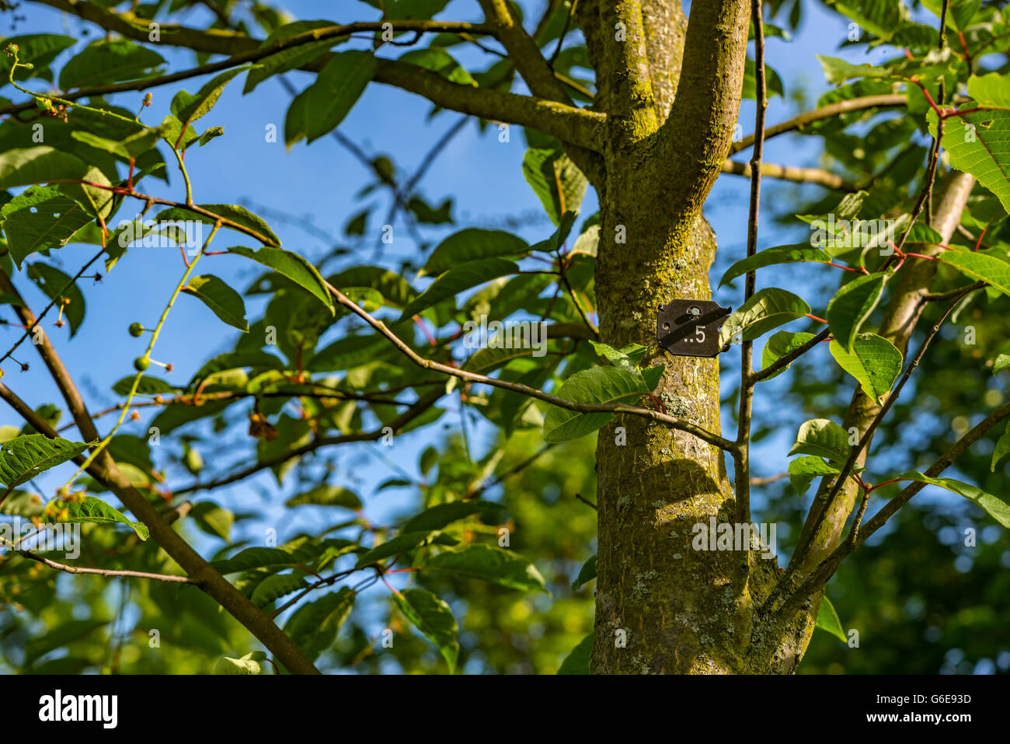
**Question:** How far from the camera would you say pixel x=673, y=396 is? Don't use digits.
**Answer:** Eight hundred forty-five millimetres.

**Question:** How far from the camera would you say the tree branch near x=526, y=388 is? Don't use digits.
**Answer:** Seven hundred fifty-one millimetres.

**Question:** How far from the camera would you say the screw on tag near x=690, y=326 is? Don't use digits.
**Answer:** Eight hundred fifty-nine millimetres.

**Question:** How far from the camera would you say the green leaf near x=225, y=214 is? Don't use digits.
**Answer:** Eight hundred twenty-seven millimetres.

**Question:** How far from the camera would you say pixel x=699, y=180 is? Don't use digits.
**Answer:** Eight hundred fifty-three millimetres.

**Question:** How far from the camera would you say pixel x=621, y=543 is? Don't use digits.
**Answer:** Eight hundred ten millimetres.

